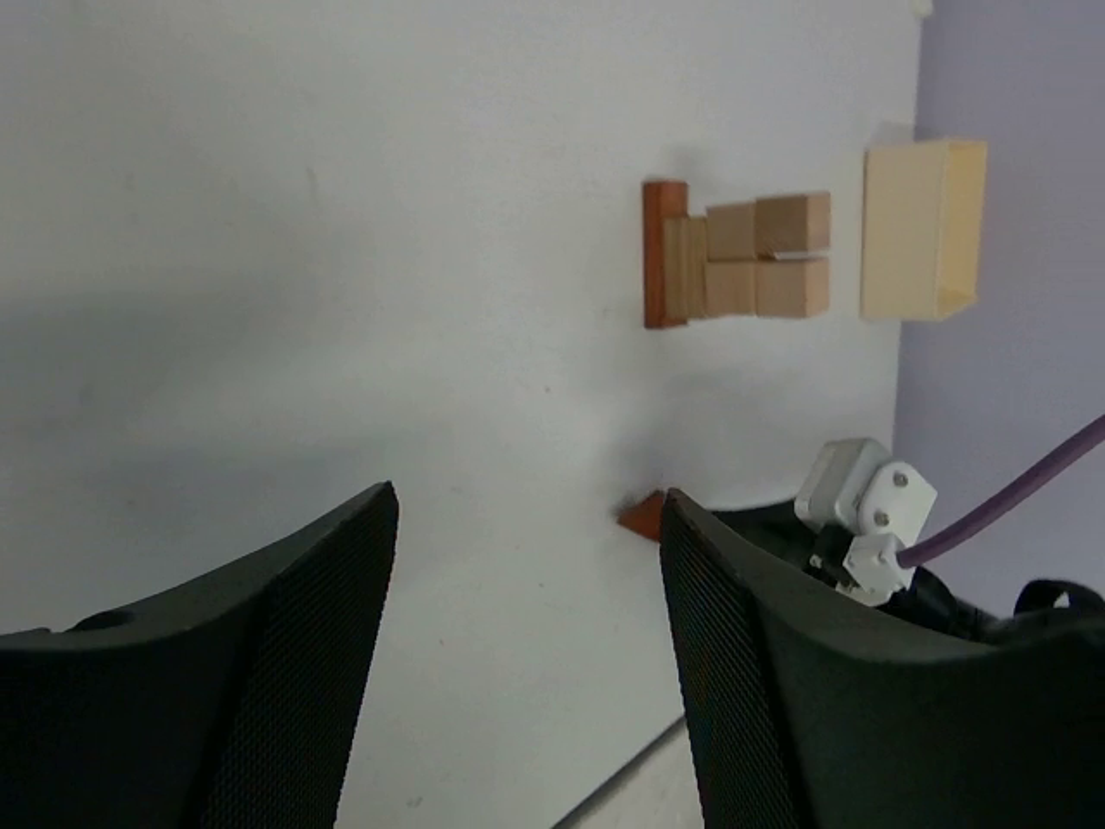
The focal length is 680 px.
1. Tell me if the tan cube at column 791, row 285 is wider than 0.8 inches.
yes
